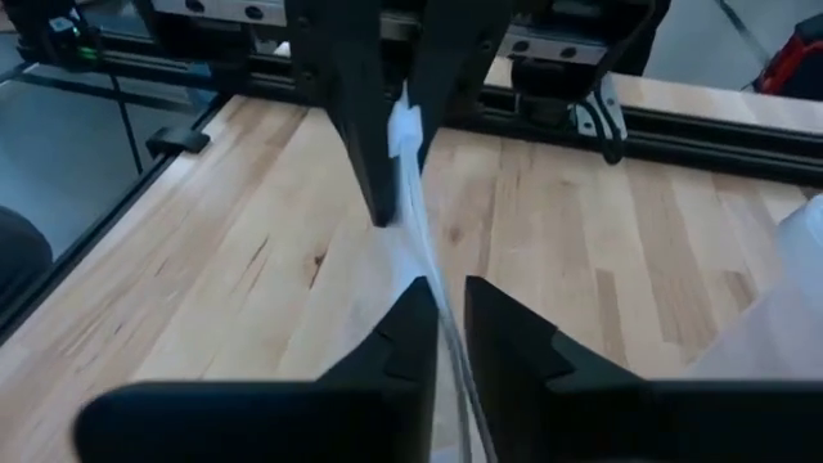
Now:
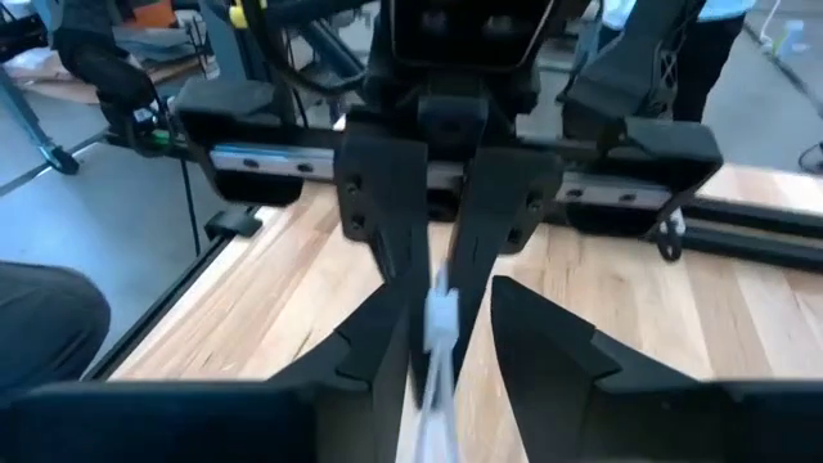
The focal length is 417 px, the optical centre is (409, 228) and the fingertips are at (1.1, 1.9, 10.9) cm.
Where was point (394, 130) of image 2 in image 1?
out of view
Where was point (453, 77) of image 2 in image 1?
out of view
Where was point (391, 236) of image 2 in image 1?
[347, 76]
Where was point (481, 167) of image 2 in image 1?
[435, 4]
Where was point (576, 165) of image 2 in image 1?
[522, 17]
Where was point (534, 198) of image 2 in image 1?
[484, 38]
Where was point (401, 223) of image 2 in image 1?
[355, 59]
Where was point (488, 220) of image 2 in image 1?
[441, 56]
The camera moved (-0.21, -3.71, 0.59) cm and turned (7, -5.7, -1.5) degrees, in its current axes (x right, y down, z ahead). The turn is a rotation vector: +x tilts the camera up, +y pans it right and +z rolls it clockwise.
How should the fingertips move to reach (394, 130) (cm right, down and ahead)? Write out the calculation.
In image 1: out of view, so can't triangulate
Depth ≈ 14.4 cm
Right of the camera = (x − centre x) × depth ÷ focal length = (394 − 409) × 14.4 ÷ 417 = -0.5 cm
Down from the camera = (y − centre y) × depth ÷ focal length = (130 − 228) × 14.4 ÷ 417 = -3.4 cm
From the fingertips = (right, down, depth) − fingertips = (-0.5, -3.4, 14.4) − (1.1, 1.9, 10.9) = (-1.6, -5.3, 3.5) cm
If I closed now, would that point be between the fingertips? no
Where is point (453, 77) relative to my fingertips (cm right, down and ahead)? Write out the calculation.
In image 1: out of view, so can't triangulate
Depth ≈ 14.6 cm
Right of the camera = (x − centre x) × depth ÷ focal length = (453 − 409) × 14.6 ÷ 417 = 1.5 cm
Down from the camera = (y − centre y) × depth ÷ focal length = (77 − 228) × 14.6 ÷ 417 = -5.3 cm
From the fingertips = (right, down, depth) − fingertips = (1.5, -5.3, 14.6) − (1.1, 1.9, 10.9) = (0.4, -7.2, 3.7) cm
If I closed now, would that point be between the fingertips? no
